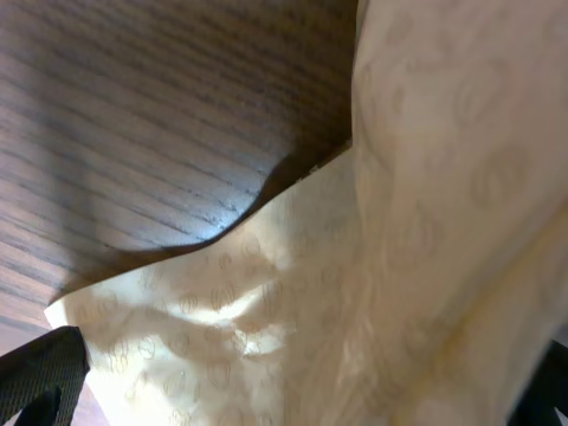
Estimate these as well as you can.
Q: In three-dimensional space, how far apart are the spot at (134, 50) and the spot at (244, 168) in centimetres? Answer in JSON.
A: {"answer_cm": 3.5}
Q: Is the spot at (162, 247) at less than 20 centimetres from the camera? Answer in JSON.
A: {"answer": true}
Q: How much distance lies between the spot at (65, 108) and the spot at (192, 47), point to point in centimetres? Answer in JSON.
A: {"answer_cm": 3.2}
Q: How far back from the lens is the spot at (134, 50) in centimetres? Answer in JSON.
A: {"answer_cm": 8.0}
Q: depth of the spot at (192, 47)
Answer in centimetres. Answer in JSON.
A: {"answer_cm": 8.0}
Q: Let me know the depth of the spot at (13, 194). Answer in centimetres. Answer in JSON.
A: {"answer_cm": 9.3}
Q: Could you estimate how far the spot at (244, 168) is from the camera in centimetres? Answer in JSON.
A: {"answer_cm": 9.1}
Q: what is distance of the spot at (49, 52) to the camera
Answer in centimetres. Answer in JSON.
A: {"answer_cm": 8.0}
